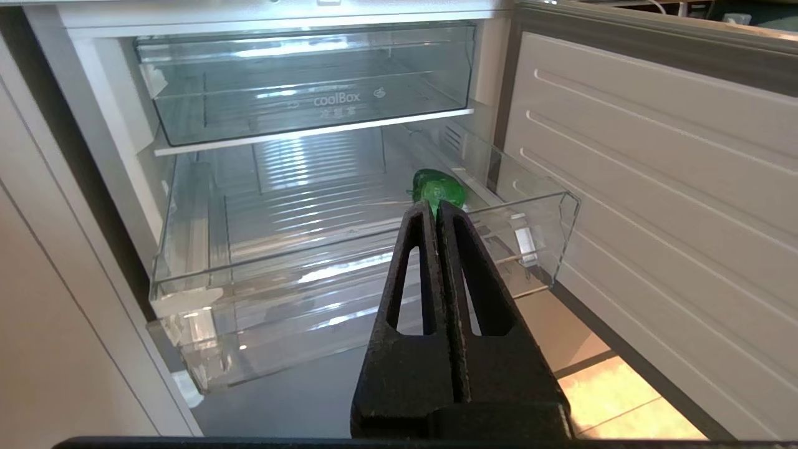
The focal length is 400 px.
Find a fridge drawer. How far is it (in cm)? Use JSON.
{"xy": [239, 85], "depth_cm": 50.2}
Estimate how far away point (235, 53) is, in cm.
47.5
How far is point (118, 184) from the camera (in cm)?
47.8
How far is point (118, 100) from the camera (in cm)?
43.6
